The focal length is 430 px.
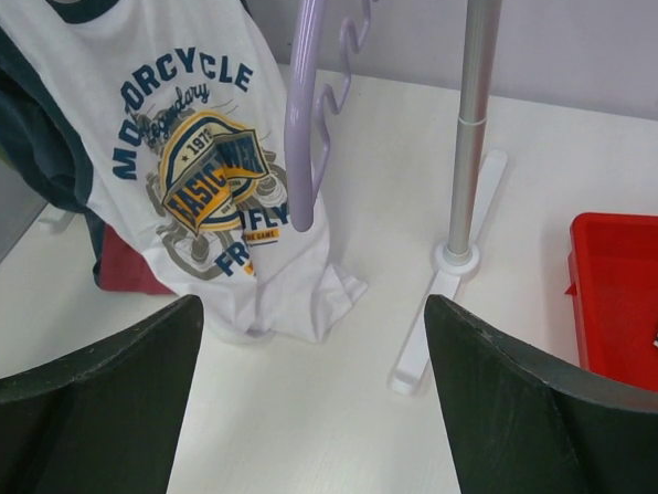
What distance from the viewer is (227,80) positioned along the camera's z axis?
43.8 centimetres

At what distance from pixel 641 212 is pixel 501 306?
0.238 meters

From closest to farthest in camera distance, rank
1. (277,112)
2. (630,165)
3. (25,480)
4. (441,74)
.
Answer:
(25,480) → (277,112) → (630,165) → (441,74)

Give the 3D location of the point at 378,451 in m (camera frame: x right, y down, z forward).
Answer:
(0.054, 0.225, 0.476)

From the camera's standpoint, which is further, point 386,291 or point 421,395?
point 386,291

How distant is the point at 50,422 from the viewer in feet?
0.209

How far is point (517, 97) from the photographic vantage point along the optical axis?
2.342ft

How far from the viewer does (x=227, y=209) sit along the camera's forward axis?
0.492 m

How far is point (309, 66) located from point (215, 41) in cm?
29.1

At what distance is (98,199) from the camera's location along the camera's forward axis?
44.3 cm

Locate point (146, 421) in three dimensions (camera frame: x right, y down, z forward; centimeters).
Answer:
(-4.3, 4.1, 10.0)

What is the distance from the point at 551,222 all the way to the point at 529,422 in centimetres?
57.7

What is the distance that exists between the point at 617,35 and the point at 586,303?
385mm

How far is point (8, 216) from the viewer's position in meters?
0.737

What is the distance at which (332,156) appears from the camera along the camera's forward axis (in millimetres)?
696

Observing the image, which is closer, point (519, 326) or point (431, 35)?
point (519, 326)

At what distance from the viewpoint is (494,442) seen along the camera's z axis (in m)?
0.092

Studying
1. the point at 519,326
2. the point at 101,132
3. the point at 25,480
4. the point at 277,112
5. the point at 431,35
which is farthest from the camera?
the point at 431,35

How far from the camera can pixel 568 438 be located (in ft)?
0.214

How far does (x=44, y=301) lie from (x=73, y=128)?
0.358m

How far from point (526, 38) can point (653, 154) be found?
0.246 meters

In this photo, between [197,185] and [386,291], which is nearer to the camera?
[197,185]

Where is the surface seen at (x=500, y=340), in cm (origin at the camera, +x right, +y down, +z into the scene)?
(4.1, 2.2, 10.3)
